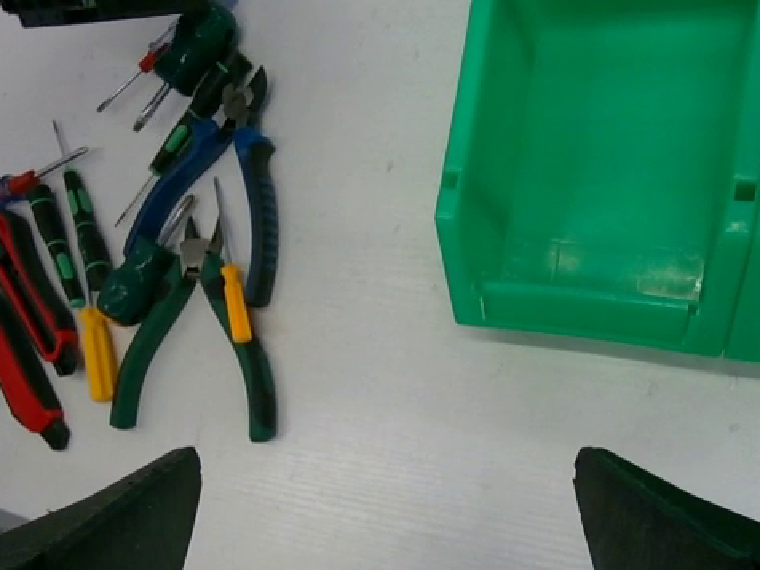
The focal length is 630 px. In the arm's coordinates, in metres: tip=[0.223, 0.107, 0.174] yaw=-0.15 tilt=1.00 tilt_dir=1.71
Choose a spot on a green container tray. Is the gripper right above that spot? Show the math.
Green container tray: at (666, 178)
Where the gripper would land: (536, 441)
Gap right in the picture ≈ 0.067 m
Gap up in the picture ≈ 0.124 m
Picture right, in the arm's axes = (cos(yaw), sin(yaw)) = (cos(-0.15), sin(-0.15)) = (0.989, -0.149)
Picture up, in the arm's axes = (-sin(yaw), cos(yaw)) = (0.149, 0.989)
Move = gap right · picture right + gap up · picture up = 0.067 · (0.989, -0.149) + 0.124 · (0.149, 0.989) = (0.085, 0.113) m
Goal = tip + move = (0.223, 0.107) + (0.085, 0.113) = (0.308, 0.220) m
Length of the move = √(0.085² + 0.113²) = 0.141 m
Lined up (within 0.02 m)? 0.141 ≥ 0.02, so no
